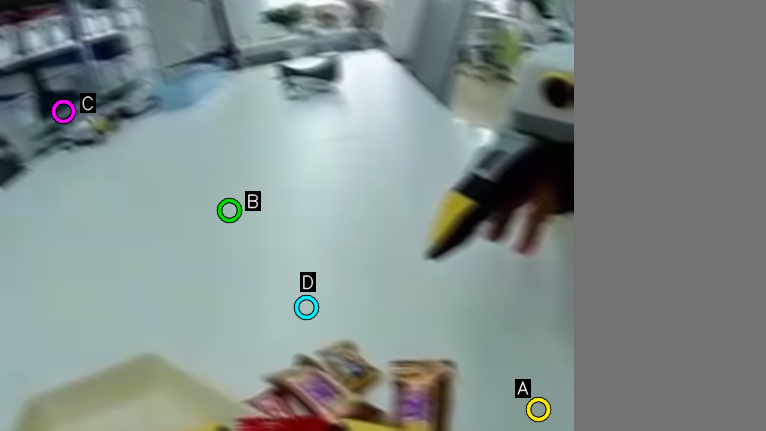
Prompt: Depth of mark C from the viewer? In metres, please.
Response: Approx. 2.85 m

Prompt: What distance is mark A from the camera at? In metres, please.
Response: Approx. 0.20 m

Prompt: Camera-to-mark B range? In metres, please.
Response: Approx. 0.52 m

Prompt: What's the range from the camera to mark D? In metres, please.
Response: Approx. 0.33 m

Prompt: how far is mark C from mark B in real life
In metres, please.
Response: Approx. 3.03 m

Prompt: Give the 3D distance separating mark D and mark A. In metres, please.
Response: Approx. 0.20 m

